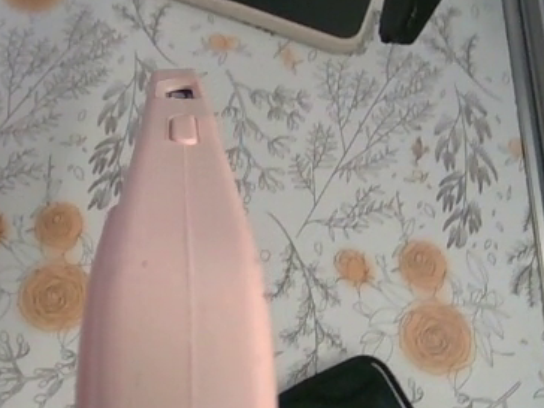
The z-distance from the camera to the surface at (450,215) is 39.4 cm.
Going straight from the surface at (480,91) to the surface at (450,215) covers 9.3 cm.
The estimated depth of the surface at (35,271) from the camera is 33.5 cm.
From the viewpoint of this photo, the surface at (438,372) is 35.2 cm away.
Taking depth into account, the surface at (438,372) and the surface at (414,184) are 10.9 cm apart.
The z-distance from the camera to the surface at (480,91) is 43.5 cm.
